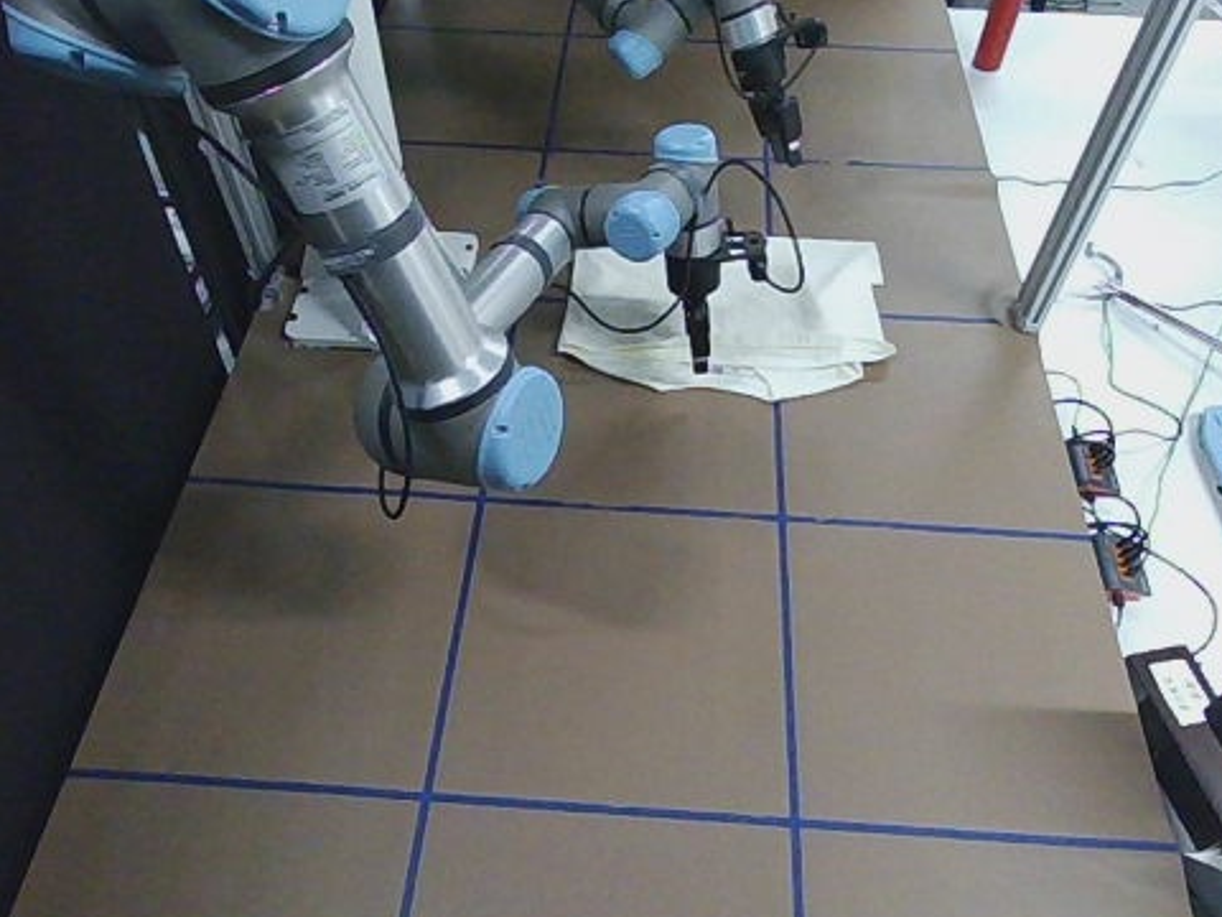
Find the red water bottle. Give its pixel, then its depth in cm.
(1006, 6), 195.4 cm
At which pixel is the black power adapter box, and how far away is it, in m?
(1210, 798), 1.067 m
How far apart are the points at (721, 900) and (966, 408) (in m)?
0.783
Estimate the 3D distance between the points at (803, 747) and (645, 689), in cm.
18.9
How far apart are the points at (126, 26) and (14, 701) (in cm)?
71.5
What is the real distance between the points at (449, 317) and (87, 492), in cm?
60.0
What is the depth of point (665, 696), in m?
1.086
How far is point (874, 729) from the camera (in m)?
1.062
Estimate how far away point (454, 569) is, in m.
1.188
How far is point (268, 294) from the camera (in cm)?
146.3
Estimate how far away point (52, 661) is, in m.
1.070
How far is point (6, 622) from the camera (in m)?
0.980
